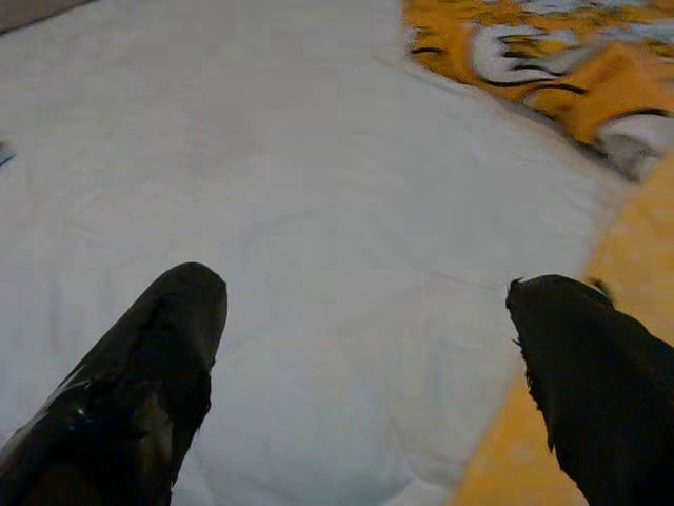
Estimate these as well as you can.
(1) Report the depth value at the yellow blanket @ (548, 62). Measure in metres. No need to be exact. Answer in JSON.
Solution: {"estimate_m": 0.48}
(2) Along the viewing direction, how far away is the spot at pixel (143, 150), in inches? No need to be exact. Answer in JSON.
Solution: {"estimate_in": 18}
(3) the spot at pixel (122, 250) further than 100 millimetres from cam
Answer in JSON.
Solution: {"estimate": true}
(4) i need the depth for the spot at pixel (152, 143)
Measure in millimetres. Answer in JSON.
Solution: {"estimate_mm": 458}
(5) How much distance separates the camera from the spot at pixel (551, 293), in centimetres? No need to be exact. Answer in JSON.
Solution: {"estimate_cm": 9}
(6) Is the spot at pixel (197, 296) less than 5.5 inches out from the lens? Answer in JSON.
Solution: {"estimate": true}
